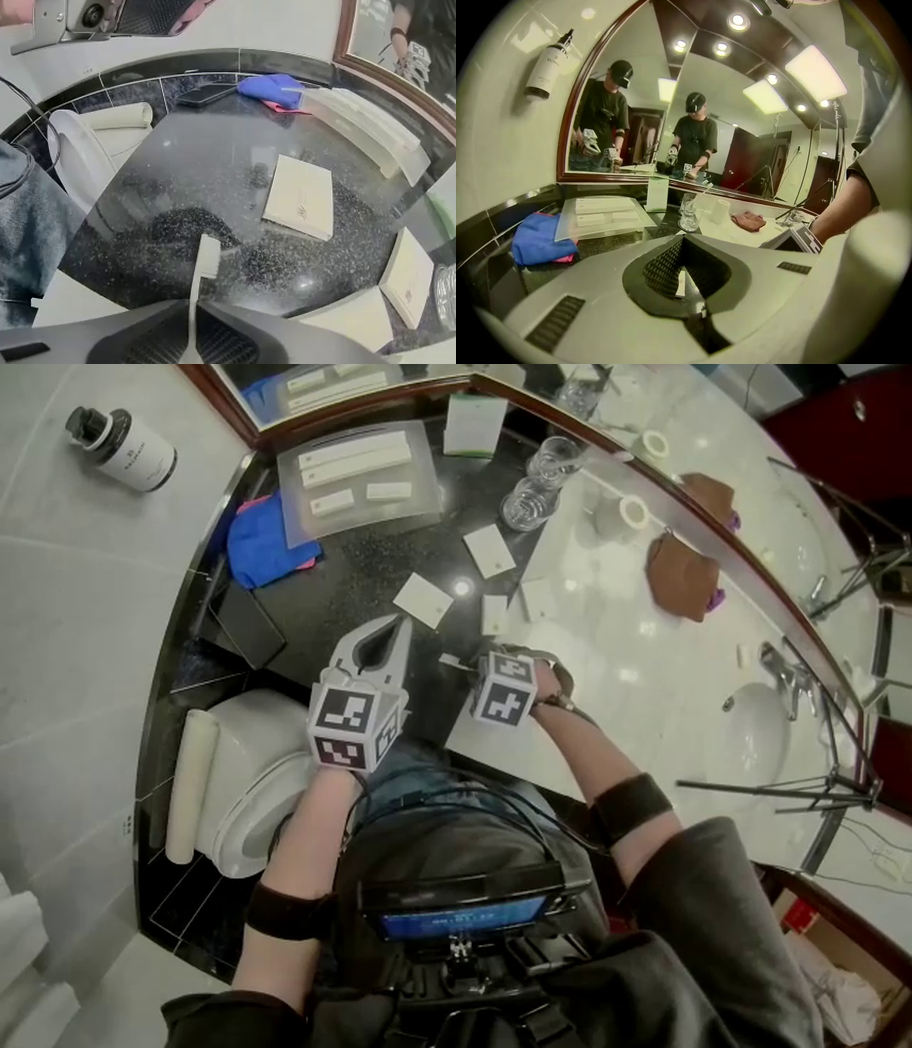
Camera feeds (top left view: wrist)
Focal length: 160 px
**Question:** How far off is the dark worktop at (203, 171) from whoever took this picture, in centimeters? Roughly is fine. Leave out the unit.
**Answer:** 18

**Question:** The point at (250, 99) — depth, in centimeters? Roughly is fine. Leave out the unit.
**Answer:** 34

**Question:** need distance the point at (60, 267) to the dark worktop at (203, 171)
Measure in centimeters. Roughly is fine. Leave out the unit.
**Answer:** 19

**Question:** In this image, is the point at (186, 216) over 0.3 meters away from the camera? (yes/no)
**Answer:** No.

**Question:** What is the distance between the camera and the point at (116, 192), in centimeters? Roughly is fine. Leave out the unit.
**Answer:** 15

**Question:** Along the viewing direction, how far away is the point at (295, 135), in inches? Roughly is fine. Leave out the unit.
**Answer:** 10

